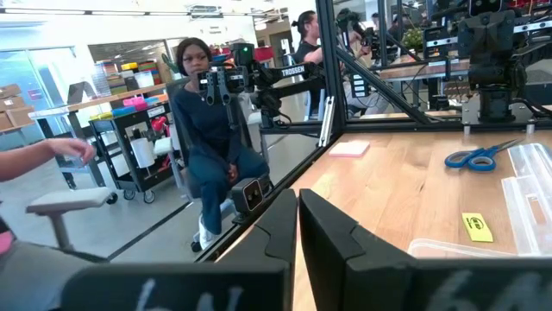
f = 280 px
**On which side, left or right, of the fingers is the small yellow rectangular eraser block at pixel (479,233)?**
I'd say right.

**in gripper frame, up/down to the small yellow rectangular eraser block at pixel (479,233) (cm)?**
Moving 15.2cm down aligns it.

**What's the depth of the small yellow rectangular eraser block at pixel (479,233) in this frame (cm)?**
Close to 33.5cm.

